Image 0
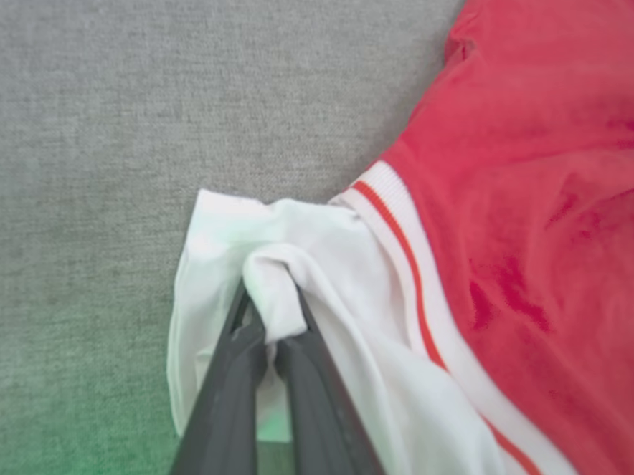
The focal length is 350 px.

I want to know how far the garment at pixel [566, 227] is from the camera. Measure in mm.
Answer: 137 millimeters
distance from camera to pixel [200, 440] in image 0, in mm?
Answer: 55 millimeters
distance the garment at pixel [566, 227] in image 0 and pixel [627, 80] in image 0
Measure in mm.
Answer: 81 millimeters
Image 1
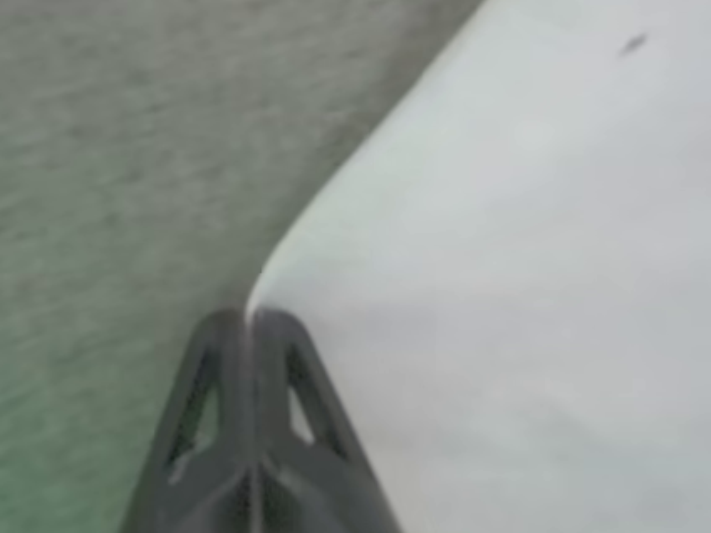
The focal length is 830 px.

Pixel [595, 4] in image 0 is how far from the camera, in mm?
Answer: 203 millimeters
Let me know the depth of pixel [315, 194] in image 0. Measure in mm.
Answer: 118 millimeters
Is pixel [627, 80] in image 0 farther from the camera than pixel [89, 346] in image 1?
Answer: Yes
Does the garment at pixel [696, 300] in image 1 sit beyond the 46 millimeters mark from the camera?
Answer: Yes
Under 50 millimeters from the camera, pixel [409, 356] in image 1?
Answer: No
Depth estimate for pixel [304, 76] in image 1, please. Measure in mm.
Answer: 106 millimeters
